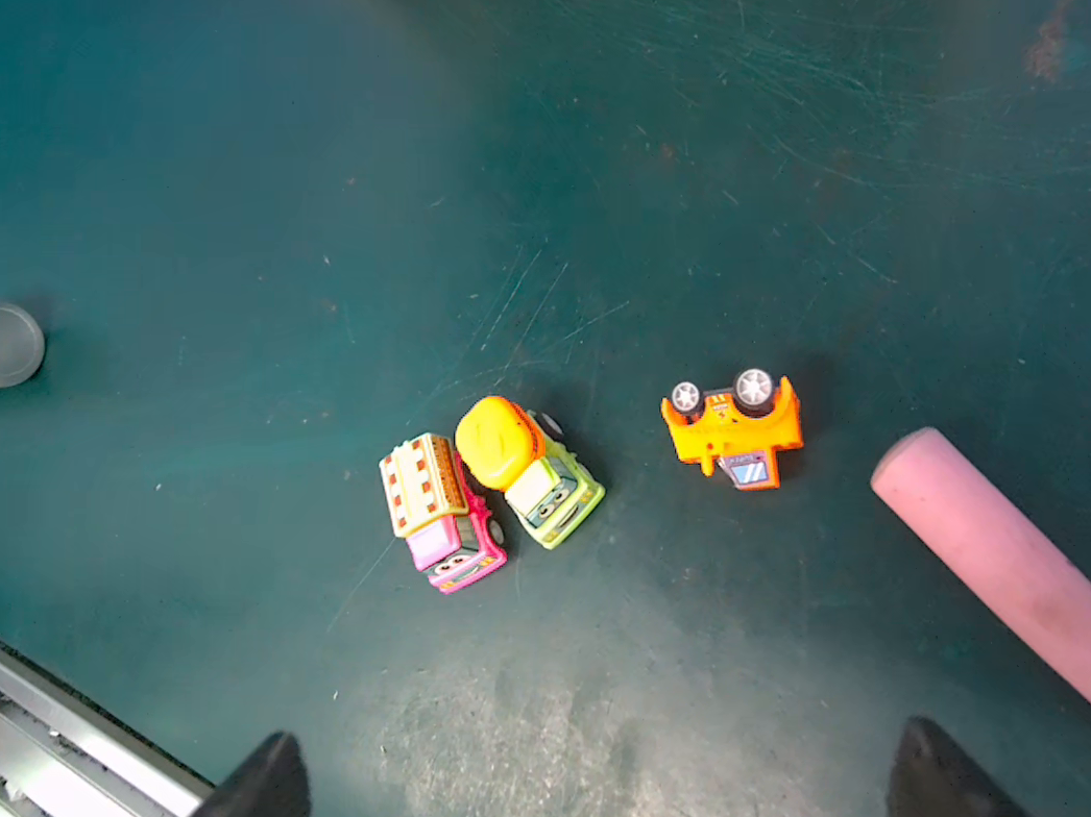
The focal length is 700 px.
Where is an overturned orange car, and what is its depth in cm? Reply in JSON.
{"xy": [732, 429], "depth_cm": 22.6}
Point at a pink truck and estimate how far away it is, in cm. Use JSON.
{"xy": [440, 511], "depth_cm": 25.2}
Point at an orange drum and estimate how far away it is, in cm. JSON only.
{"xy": [526, 466], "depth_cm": 24.5}
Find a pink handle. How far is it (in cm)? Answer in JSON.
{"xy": [1068, 615], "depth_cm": 18.1}
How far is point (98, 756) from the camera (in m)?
0.327
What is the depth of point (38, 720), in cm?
35.4
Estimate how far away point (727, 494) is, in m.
0.248
